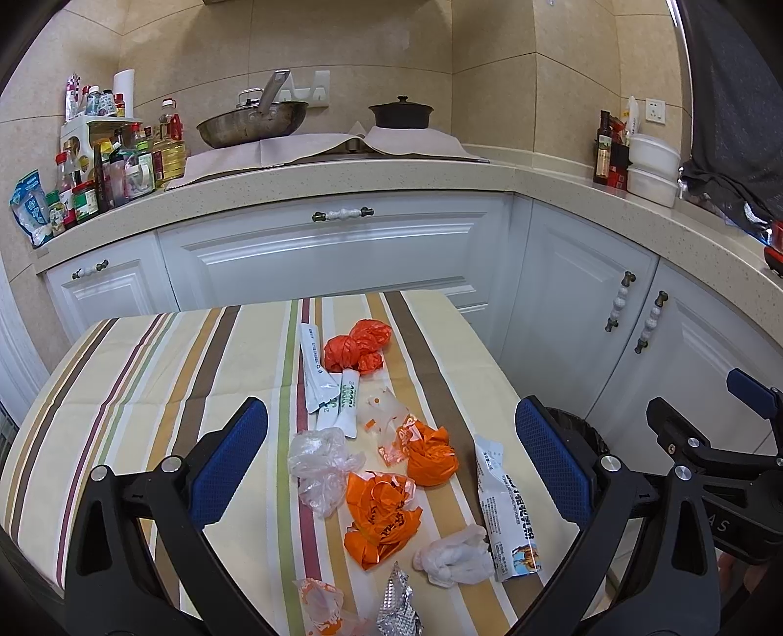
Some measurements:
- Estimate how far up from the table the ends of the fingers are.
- 0.152 m
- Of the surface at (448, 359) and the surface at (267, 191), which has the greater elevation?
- the surface at (267, 191)
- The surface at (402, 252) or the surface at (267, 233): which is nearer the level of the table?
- the surface at (402, 252)
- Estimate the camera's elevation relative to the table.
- 0.251 m
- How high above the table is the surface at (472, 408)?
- 0.000 m
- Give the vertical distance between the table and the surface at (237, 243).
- 0.086 m
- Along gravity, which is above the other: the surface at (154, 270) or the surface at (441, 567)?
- the surface at (154, 270)
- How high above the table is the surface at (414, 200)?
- 0.133 m
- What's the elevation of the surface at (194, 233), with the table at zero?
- 0.124 m
